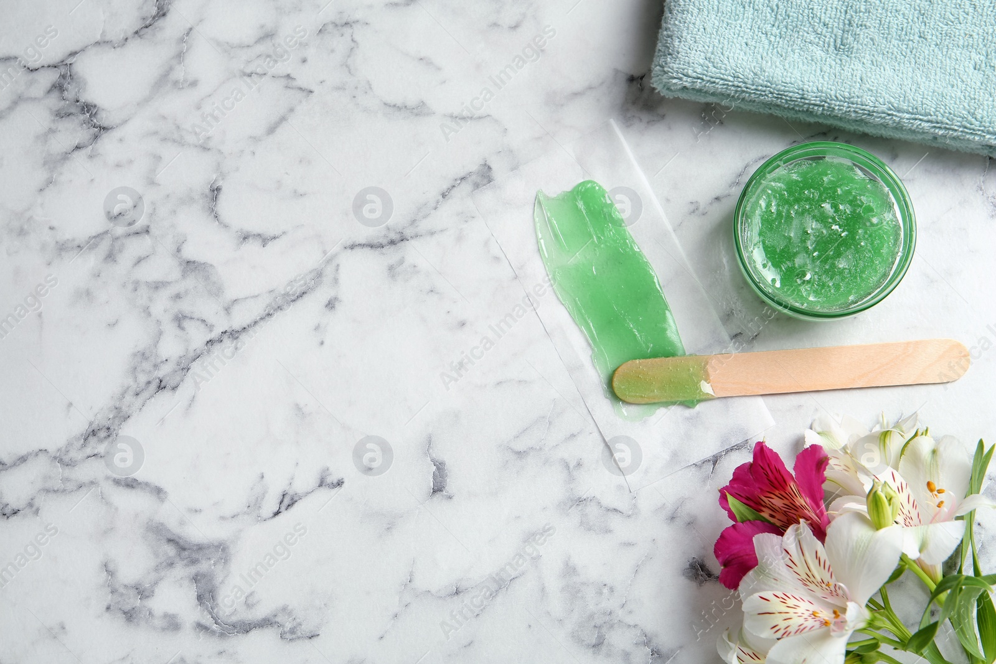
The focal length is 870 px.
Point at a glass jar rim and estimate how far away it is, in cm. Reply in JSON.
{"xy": [866, 166], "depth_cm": 36.7}
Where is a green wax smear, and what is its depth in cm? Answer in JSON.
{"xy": [604, 280], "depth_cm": 37.8}
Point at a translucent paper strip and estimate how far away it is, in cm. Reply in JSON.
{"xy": [685, 294], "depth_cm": 37.7}
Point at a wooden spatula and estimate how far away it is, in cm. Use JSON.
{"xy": [789, 371], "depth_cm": 36.9}
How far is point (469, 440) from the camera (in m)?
0.38
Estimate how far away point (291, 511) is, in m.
0.38
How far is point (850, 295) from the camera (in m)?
0.36
